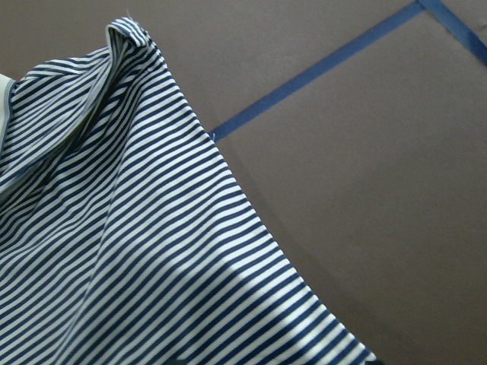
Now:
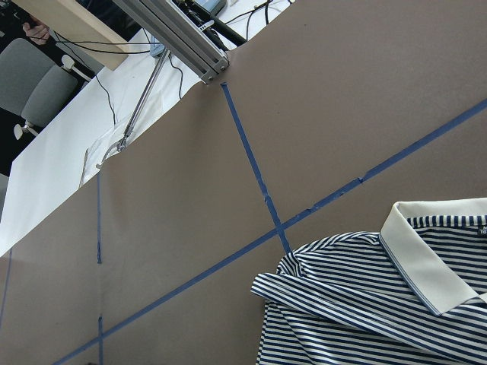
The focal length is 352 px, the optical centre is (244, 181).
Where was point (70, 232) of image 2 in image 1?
out of view
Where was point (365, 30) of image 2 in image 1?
out of view
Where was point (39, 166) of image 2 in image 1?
out of view
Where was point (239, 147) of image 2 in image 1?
out of view
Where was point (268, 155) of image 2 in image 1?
out of view
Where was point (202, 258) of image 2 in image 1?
out of view
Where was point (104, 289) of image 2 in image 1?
out of view
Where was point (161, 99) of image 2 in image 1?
out of view
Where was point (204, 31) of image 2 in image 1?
out of view
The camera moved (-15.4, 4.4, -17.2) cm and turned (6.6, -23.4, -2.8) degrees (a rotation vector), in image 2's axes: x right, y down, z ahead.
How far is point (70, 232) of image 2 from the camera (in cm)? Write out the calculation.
Match in image 1: out of view, so can't triangulate
Depth by eye ≈ 85.1 cm
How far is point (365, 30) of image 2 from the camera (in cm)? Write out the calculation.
Match in image 1: out of view, so can't triangulate
Depth by eye ≈ 54.1 cm
